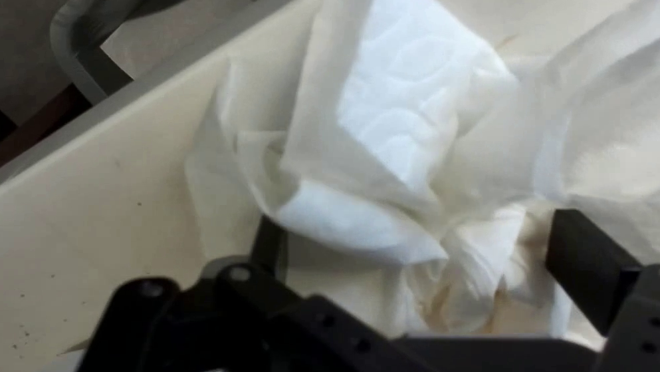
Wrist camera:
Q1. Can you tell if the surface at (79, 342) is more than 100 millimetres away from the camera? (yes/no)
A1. Yes.

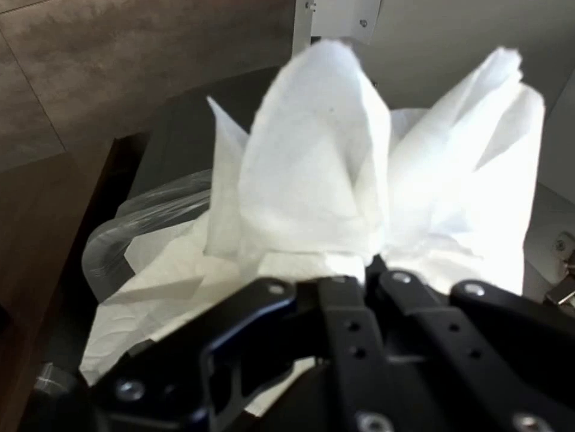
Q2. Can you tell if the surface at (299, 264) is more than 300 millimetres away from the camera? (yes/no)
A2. No.

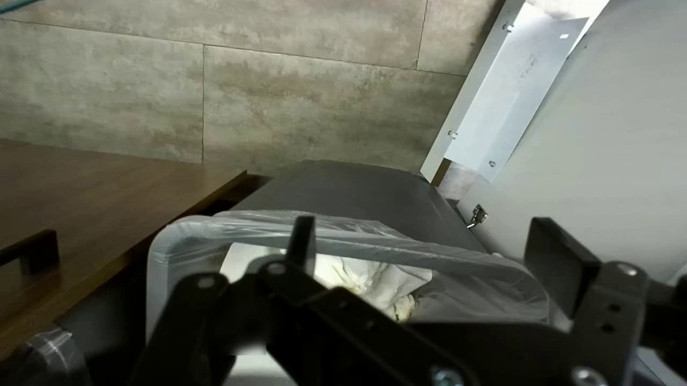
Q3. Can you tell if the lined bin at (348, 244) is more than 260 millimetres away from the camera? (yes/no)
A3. Yes.

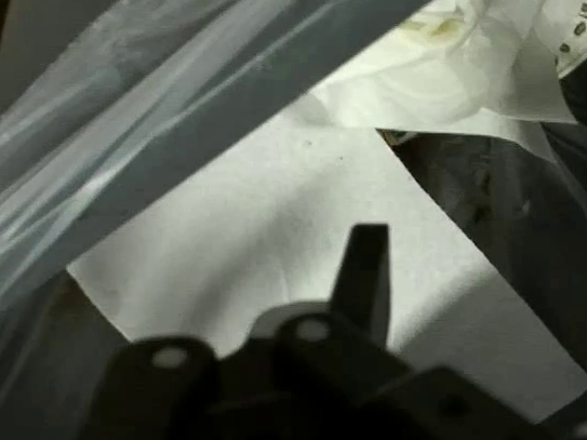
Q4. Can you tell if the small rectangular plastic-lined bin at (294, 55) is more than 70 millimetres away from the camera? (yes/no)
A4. Yes.

